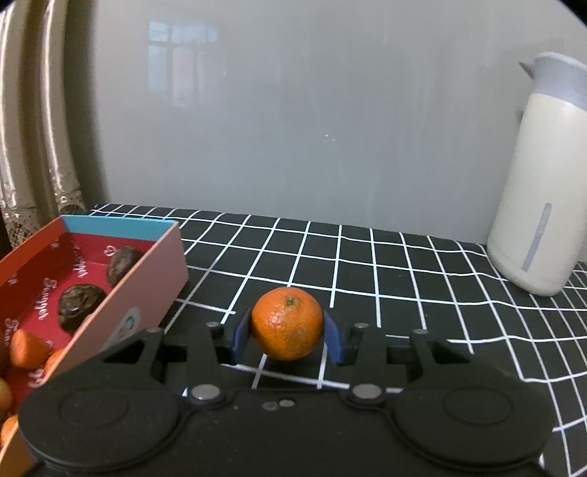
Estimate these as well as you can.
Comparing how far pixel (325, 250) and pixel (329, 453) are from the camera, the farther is pixel (325, 250).
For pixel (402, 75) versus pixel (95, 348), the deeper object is pixel (402, 75).
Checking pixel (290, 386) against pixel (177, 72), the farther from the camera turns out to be pixel (177, 72).
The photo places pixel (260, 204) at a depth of 0.386 metres.
